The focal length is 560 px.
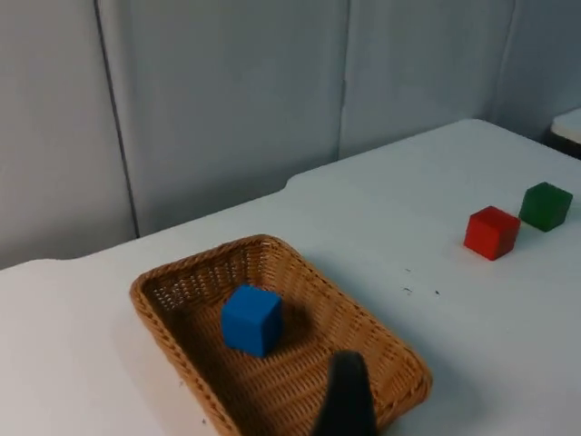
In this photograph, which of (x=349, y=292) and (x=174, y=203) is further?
(x=174, y=203)

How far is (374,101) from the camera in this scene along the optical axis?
999 mm

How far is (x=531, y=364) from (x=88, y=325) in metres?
0.50

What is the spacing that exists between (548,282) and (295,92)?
1.524ft

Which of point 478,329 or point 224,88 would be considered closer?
point 478,329

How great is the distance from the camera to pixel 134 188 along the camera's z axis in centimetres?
81.7

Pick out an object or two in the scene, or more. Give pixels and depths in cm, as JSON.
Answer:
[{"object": "green cube", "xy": [546, 205], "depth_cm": 81.9}, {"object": "red cube", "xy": [490, 233], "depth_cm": 75.5}, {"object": "basket", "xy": [228, 250], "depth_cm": 66.5}]

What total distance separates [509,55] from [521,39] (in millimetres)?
38

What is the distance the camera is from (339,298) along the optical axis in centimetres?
59.3

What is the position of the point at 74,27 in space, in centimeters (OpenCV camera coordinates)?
(-25.6, -23.4, 65.6)

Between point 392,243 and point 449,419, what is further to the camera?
point 392,243

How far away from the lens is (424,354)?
619 millimetres

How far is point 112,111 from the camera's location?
29.02 inches

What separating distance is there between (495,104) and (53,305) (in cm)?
95.4

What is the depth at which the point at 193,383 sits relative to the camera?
50.1 centimetres

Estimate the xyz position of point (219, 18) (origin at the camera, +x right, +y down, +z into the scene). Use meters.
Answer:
(-0.100, -0.280, 0.750)

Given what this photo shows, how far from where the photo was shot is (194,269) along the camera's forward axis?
648 mm

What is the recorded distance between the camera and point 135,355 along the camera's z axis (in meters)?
0.61
